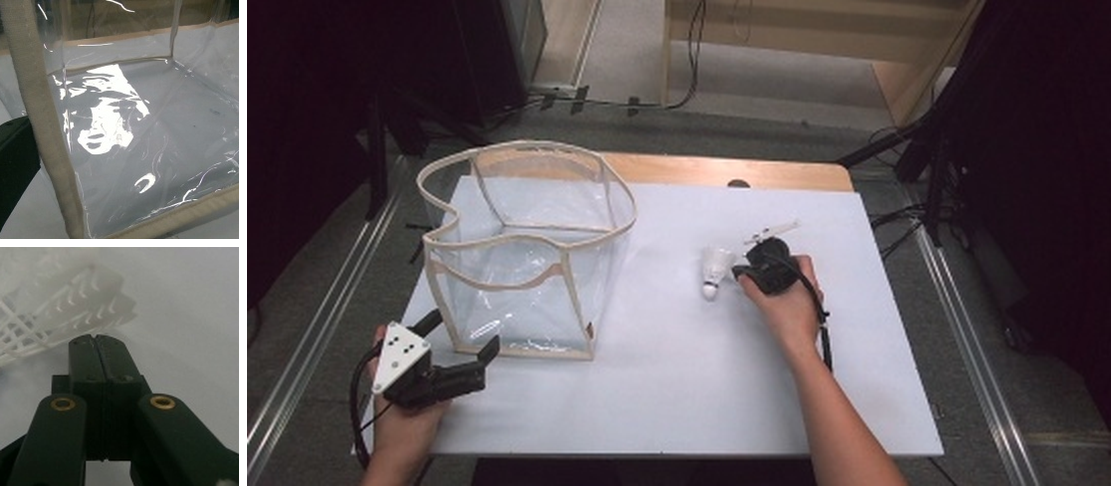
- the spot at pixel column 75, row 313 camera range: 10 cm
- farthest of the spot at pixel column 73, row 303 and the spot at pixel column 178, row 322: the spot at pixel column 178, row 322
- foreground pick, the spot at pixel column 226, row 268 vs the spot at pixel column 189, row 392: the spot at pixel column 189, row 392
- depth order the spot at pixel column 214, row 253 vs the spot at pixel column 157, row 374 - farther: the spot at pixel column 214, row 253
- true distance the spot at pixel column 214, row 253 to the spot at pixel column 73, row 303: 9 cm
